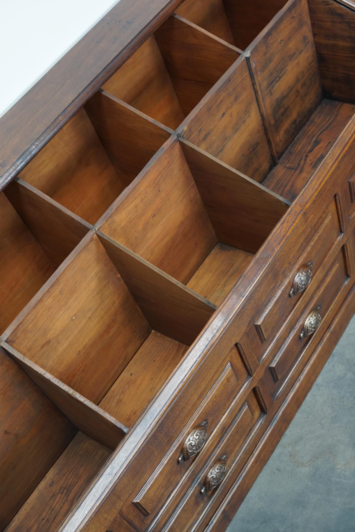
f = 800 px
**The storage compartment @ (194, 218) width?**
0.29 metres

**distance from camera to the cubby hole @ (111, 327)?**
1.46 metres

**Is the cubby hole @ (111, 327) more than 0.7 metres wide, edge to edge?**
no

